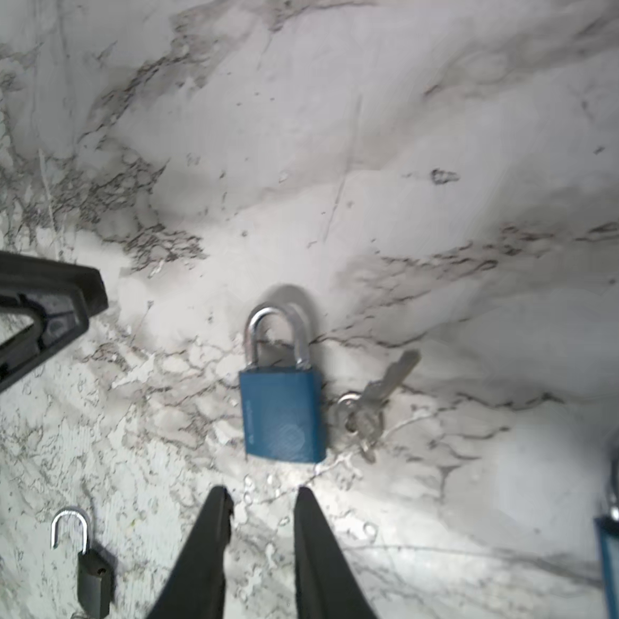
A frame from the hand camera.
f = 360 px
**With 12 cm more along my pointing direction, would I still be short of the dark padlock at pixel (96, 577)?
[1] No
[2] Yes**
[1] No

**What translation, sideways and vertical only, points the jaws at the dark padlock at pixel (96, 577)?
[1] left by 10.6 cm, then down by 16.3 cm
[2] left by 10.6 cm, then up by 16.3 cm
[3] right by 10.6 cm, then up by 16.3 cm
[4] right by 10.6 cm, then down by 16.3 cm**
[1] left by 10.6 cm, then down by 16.3 cm

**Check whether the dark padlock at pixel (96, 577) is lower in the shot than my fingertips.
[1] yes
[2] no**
[1] yes

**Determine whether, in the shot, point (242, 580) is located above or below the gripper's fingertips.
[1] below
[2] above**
[1] below

